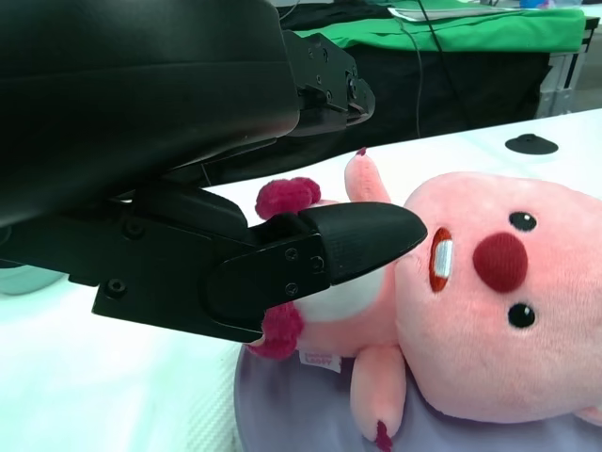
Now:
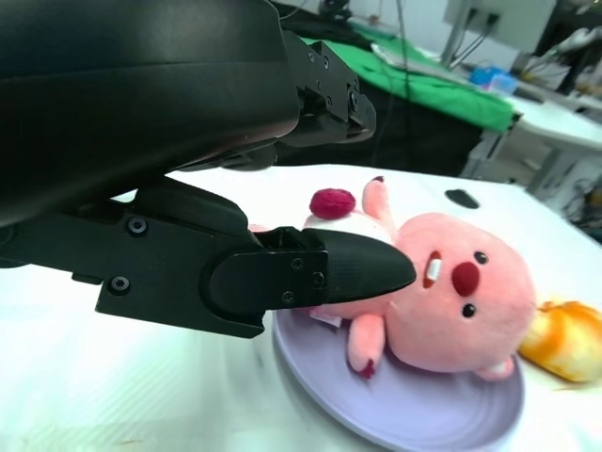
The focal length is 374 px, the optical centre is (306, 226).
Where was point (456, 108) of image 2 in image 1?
[504, 40]
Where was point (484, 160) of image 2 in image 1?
[562, 90]
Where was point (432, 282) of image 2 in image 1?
[443, 281]
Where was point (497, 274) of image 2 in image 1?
[557, 242]
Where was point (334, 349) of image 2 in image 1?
[340, 407]
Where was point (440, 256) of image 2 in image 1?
[450, 235]
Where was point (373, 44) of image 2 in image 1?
[391, 8]
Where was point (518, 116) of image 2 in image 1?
[594, 21]
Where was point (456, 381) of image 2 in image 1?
[549, 432]
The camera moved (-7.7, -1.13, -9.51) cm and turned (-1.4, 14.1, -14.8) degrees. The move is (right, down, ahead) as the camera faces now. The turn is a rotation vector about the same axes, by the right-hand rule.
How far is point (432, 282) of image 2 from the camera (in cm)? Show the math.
Match in image 1: (443, 281)
Lens distortion: small
With the camera's turn undone = (443, 281) rotated by (1.4, -14.1, 14.8) degrees = (330, 289)
Shift in x = 330 - 432 = -102 px
Pixels from centre = 330 - 306 = 24 px
Depth = (focal length × move right - pixels from centre × move ahead) / shift = (374 × (-7.7) - 24 × (-9.51)) / (-102) = (-2879.8 - (-228.24)) / (-102) = -2651.56 / (-102) = 26.0 cm
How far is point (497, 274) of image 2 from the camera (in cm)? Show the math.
Match in image 1: (557, 242)
Lens distortion: small
With the camera's turn undone = (557, 242) rotated by (1.4, -14.1, 14.8) degrees = (431, 277)
Shift in x = 431 - 497 = -66 px
Pixels from centre = 431 - 306 = 125 px
Depth = (focal length × move right - pixels from centre × move ahead) / shift = (374 × (-7.7) - 125 × (-9.51)) / (-66) = (-2879.8 - (-1188.75)) / (-66) = -1691.05 / (-66) = 25.6 cm
